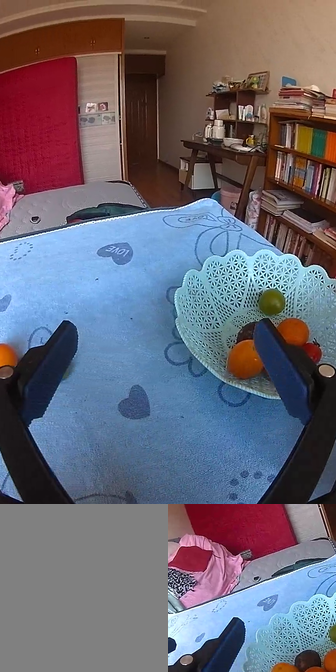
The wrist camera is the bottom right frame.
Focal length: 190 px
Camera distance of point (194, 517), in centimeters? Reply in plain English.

From where the picture was taken, point (194, 517) is about 345.4 cm away.

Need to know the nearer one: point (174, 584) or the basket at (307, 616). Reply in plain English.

From the camera's viewpoint, the closer of point (174, 584) and the basket at (307, 616) is the basket at (307, 616).

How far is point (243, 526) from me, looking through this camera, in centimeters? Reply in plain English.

From the lens, point (243, 526) is about 319.5 cm away.

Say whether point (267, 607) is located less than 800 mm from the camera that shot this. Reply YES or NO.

YES.

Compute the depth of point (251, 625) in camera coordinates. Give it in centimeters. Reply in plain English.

In camera coordinates, point (251, 625) has a depth of 45.4 cm.

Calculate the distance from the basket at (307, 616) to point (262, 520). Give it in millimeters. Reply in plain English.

From the basket at (307, 616) to point (262, 520) it is 2974 mm.

